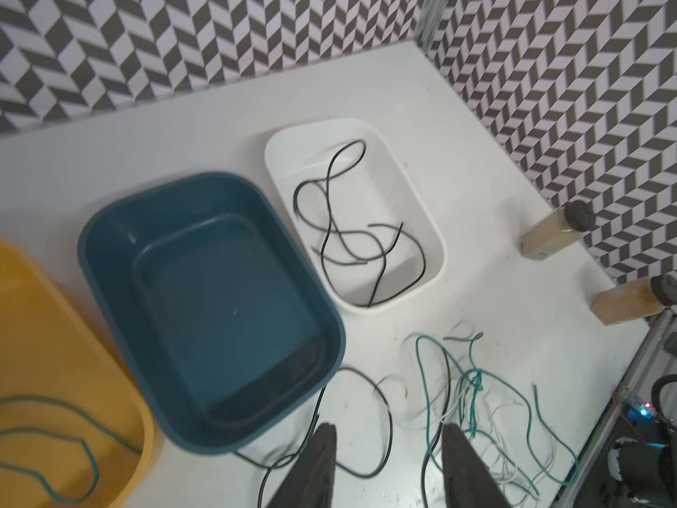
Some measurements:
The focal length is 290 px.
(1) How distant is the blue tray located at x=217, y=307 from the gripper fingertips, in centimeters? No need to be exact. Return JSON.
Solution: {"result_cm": 30}
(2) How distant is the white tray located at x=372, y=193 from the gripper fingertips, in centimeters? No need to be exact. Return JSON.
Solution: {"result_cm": 39}
